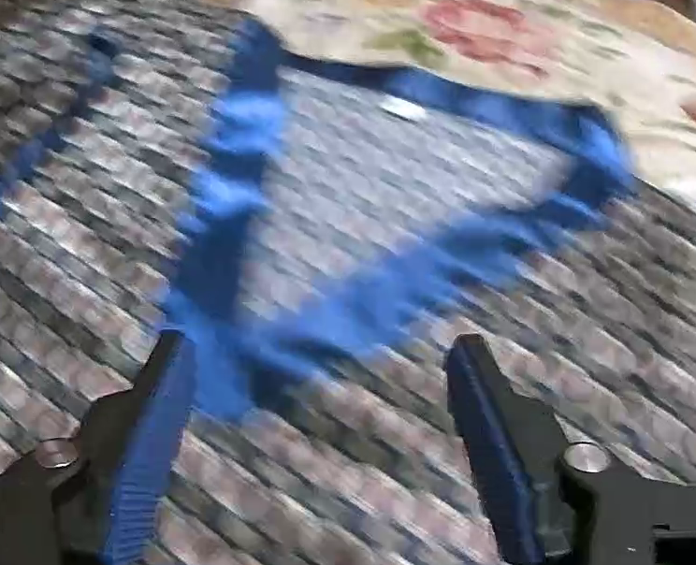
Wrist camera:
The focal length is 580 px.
**Question:** Find the distance between the bed at (691, 97) and the floral bedspread at (484, 13).
**Answer:** Approx. 442 mm.

**Question:** Is it the case that the surface at (671, 308) is closer to the camera than the bed at (691, 97)? Write 1 for yes and 0 for no.
**Answer:** 1

**Question:** If I'm looking through this camera, how far away is the floral bedspread at (484, 13)?
**Answer:** Approx. 1020 mm.

**Question:** I'd like the distance from the camera to the surface at (571, 539).
**Answer:** Approx. 70 mm.

**Question:** does the surface at (68, 284) sit further than 400 mm away from the lens
Write 1 for yes and 0 for no.
**Answer:** 0

